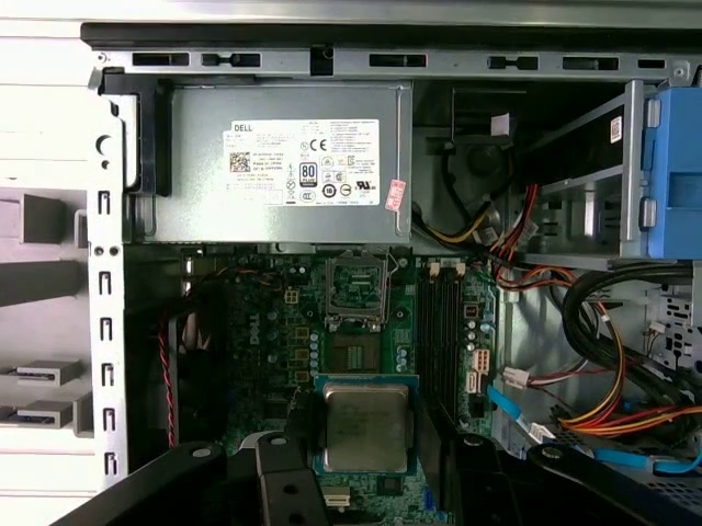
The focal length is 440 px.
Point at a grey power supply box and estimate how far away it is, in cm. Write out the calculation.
Position in the image: (291, 161)
Opposite edges: (172, 161), (410, 163)
Size in the image = √((410 - 172)² + (163 - 161)²) = 238 px
Physical size ≈ 11.9 cm
Distance = focal length × physical size / size in the image = 440 × 11.9 / 238 = 22.0 cm
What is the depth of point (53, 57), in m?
0.368
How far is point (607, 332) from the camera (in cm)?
37.0
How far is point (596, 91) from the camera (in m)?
0.226
